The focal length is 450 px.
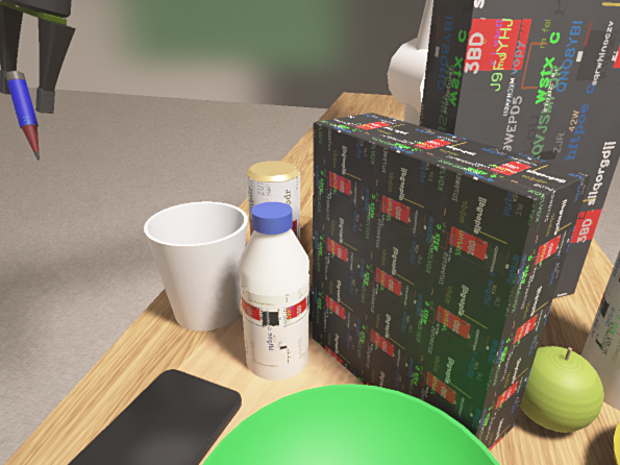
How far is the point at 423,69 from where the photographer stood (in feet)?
1.844

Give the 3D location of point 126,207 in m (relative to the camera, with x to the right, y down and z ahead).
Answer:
(-0.986, -0.132, 2.482)

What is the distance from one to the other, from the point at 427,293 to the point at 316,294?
13.4cm

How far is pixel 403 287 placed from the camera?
11.69 inches

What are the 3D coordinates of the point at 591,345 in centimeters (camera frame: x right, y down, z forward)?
(23.6, 9.5, 36.0)

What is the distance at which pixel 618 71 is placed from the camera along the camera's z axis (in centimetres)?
36.1

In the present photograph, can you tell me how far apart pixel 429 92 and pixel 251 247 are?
0.635ft

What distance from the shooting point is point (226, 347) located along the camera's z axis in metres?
0.413

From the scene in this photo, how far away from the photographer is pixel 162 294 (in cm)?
48.8

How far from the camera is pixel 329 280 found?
369mm

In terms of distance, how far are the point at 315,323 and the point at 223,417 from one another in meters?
0.114

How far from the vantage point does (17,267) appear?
1951 millimetres

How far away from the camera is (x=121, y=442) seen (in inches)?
12.56

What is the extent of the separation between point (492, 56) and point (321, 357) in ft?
0.930

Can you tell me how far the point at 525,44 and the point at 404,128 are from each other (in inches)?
4.56

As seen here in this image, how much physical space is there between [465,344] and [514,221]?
8.9 cm

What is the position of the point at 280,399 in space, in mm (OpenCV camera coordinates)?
(-19, 113, 304)

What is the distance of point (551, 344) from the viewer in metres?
0.412
